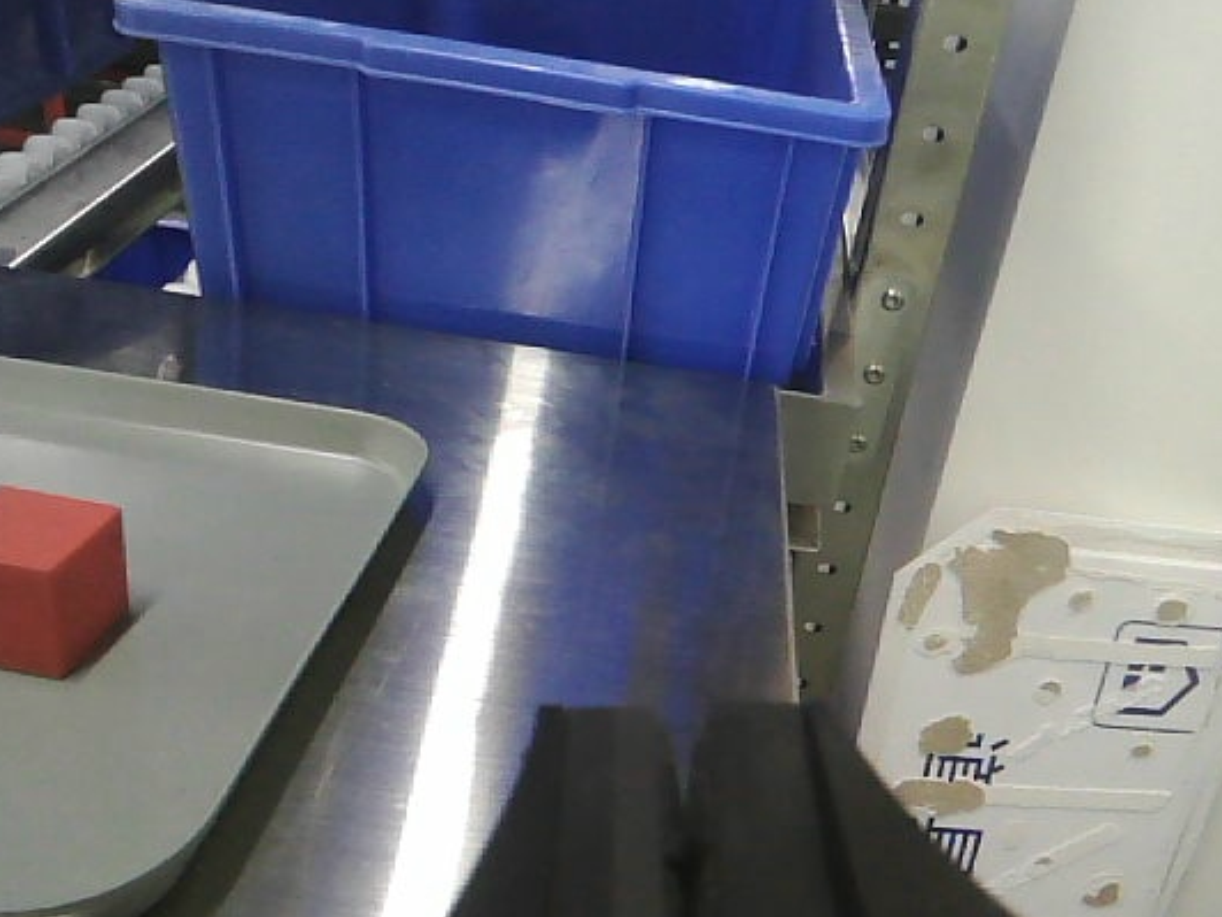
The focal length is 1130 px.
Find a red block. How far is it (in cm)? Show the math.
Pixel: (35, 559)
Endpoints: (37, 492), (37, 674)
Size in pixels = 674 - 492 = 182 px
Physical size ≈ 5.1 cm
Distance from the camera = focal length × physical size / size in pixels = 1130 × 5.1 / 182 = 31.7 cm
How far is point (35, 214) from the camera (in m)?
0.637
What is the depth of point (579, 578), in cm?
39.6
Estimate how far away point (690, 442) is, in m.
0.508
